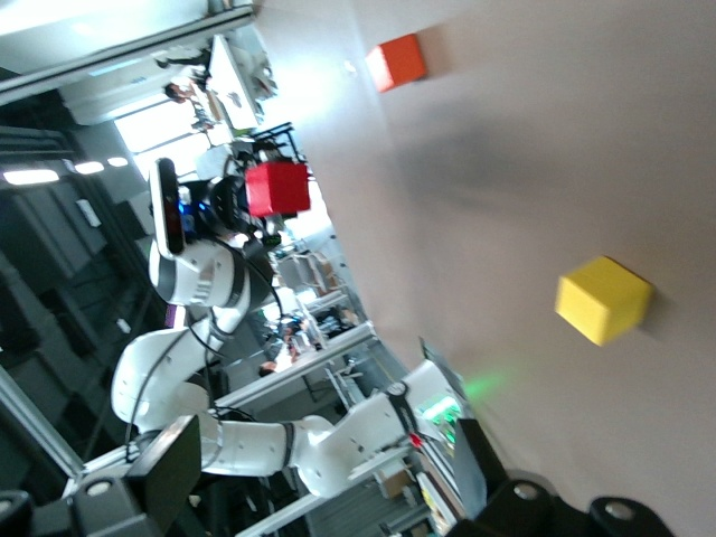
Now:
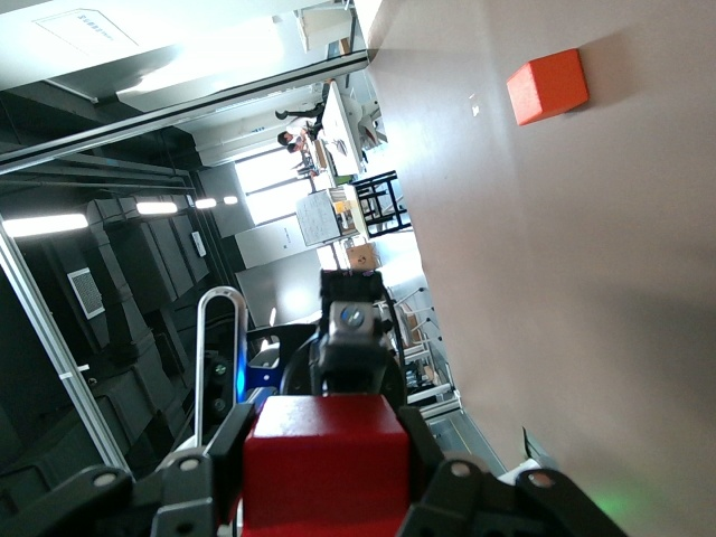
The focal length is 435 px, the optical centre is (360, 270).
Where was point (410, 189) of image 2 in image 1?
[307, 141]
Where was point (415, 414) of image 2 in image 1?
on the gripper
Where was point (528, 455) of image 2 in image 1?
[426, 358]
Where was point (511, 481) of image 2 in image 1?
[413, 379]
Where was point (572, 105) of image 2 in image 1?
[415, 77]
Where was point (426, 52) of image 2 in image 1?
[306, 16]
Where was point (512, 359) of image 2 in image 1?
[405, 282]
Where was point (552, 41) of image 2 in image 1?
[398, 24]
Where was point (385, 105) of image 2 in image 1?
[274, 61]
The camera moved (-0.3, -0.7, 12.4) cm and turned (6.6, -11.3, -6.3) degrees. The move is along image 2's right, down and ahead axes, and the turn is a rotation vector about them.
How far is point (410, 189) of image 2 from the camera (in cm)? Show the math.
Same point in image 1: (307, 141)
Lens distortion: small
Corrected for the turn = (307, 141) rotated by (-6.6, 11.3, 6.3) degrees = (405, 194)
Parallax in x = 405 - 410 = -5 px, too small to triangulate
Depth ≈ 121.7 cm
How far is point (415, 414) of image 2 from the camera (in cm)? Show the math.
Same point in image 1: it moves with the camera, so can't triangulate
Depth ≈ 14.6 cm
